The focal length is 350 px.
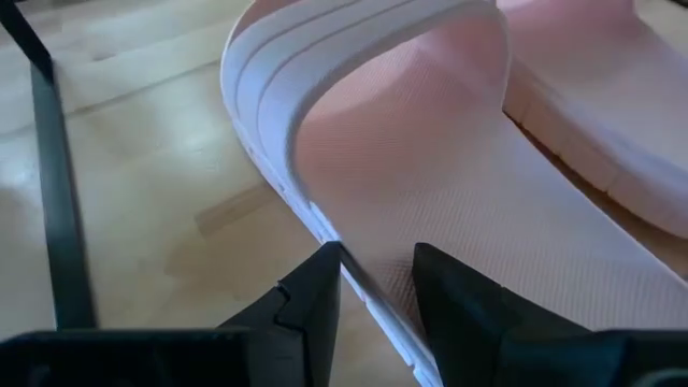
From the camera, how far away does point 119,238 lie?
0.144 m

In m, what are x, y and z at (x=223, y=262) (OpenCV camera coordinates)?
(-0.050, 0.026, 0.141)

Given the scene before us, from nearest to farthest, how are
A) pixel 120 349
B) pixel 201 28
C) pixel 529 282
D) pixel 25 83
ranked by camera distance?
pixel 120 349 < pixel 529 282 < pixel 25 83 < pixel 201 28

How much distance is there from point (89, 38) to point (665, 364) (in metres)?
0.297

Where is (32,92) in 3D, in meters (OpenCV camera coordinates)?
(-0.172, -0.058, 0.189)

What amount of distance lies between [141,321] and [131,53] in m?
0.175

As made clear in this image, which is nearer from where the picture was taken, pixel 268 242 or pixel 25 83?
pixel 268 242

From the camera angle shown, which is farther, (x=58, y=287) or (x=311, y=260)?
(x=58, y=287)

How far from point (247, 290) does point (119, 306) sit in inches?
1.83

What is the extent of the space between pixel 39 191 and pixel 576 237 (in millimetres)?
226

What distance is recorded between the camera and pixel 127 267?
5.40 inches

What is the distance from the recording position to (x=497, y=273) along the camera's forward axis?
0.118 metres

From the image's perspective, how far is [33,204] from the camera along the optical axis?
0.151 m

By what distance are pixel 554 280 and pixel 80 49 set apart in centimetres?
28.2

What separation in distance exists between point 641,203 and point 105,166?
0.244 metres

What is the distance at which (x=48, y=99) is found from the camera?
0.612 feet

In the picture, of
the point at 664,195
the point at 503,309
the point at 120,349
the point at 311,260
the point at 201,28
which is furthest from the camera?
the point at 201,28

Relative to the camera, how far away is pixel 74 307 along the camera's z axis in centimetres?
12.7

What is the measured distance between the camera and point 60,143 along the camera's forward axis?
17.1 cm

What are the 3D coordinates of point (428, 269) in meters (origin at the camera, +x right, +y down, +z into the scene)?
(0.021, 0.019, 0.091)

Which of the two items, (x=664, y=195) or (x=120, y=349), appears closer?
(x=120, y=349)

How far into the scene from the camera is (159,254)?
14.1 cm

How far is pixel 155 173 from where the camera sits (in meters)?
0.165
